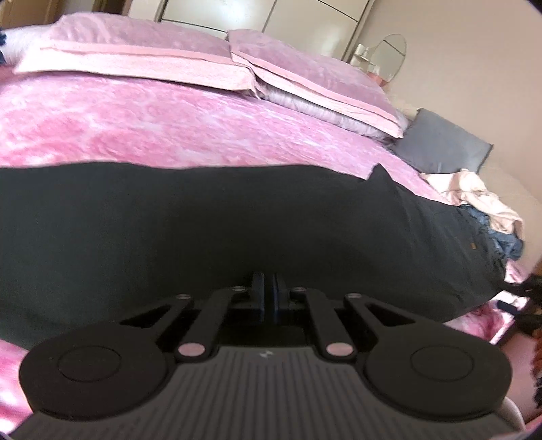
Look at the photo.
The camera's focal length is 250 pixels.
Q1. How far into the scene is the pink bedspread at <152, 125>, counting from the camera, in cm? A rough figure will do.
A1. About 35 centimetres from the camera.

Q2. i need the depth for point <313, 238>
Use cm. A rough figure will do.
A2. Around 20 centimetres.

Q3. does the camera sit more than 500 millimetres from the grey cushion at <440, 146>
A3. yes

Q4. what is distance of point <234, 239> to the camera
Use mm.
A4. Its depth is about 173 millimetres.

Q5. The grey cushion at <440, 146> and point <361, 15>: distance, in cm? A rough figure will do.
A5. Best guess: 182 centimetres.

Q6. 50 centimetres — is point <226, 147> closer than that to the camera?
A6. yes

